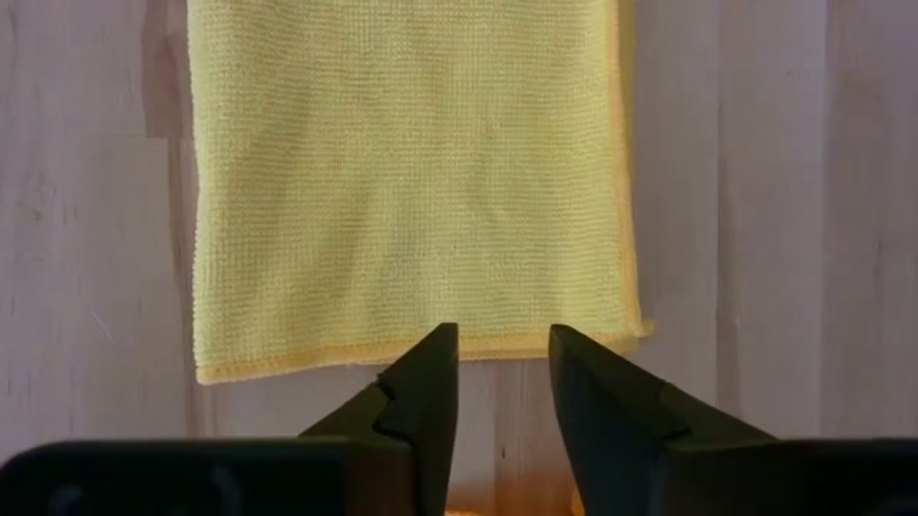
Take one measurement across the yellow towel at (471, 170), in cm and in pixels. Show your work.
Actual size ≈ 14.0 cm
Edges: (200, 191), (629, 158)
Size in the image = √((629 - 200)² + (191 - 158)²) = 430 px
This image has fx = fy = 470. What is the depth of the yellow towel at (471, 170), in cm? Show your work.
Distance = focal length × actual size / size in the image = 470 × 14.0 / 430 = 15.3 cm
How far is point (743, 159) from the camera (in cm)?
17.4
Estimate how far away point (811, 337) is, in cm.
18.2
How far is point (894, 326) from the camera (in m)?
0.188
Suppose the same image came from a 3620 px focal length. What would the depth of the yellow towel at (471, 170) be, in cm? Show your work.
Distance = focal length × actual size / size in the image = 3620 × 14.0 / 430 = 117.9 cm
